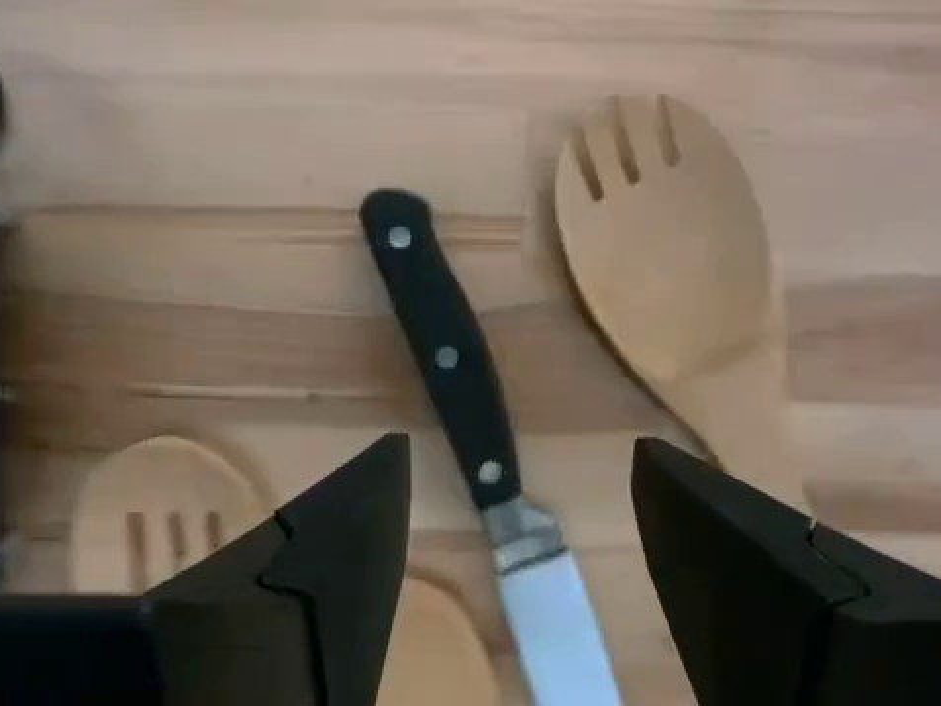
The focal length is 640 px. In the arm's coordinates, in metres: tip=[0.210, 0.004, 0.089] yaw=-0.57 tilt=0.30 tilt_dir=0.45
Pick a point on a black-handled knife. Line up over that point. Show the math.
Black-handled knife: pixel (467, 442)
Where the gripper would land: (450, 393)
Gap right in the picture ≈ 0.007 m
Gap up in the picture ≈ -0.016 m
Picture right, in the arm's axes = (cos(yaw), sin(yaw)) = (cos(-0.57), sin(-0.57)) = (0.842, -0.540)
Picture up, in the arm's axes = (-sin(yaw), cos(yaw)) = (0.540, 0.842)
Move = gap right · picture right + gap up · picture up = 0.007 · (0.842, -0.540) + (-0.016) · (0.540, 0.842) = (-0.003, -0.017) m
Goal = tip + move = (0.210, 0.004) + (-0.003, -0.017) = (0.207, -0.013) m
Distance to move = √((-0.003)² + (-0.017)²) = 0.017 m
Already lined up (within 0.02 m)? 0.017 < 0.02, so yes
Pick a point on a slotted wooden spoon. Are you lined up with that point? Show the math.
Slotted wooden spoon: pixel (663, 265)
Where the gripper would land: (450, 393)
Gap right in the picture ≈ 0.072 m
Gap up in the picture ≈ 0.040 m
Picture right, in the arm's axes = (cos(yaw), sin(yaw)) = (cos(-0.57), sin(-0.57)) = (0.842, -0.540)
Picture up, in the arm's axes = (-sin(yaw), cos(yaw)) = (0.540, 0.842)
Move = gap right · picture right + gap up · picture up = 0.072 · (0.842, -0.540) + 0.040 · (0.540, 0.842) = (0.082, -0.005) m
Goal = tip + move = (0.210, 0.004) + (0.082, -0.005) = (0.292, -0.001) m
Distance to move = √(0.082² + (-0.005)²) = 0.082 m
Lined up (within 0.02 m)? 0.082 ≥ 0.02, so no
